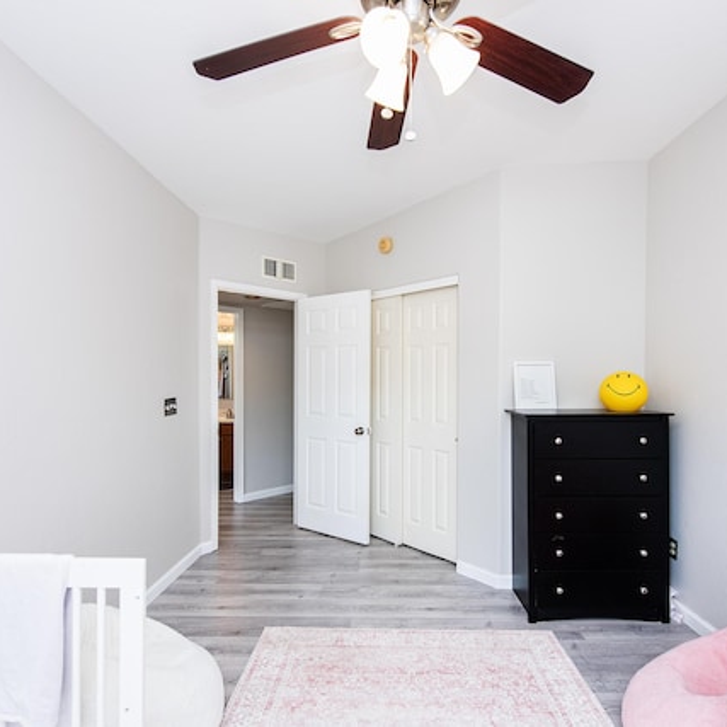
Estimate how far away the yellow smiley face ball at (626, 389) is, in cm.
262.1
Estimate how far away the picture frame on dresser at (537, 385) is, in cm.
286.1
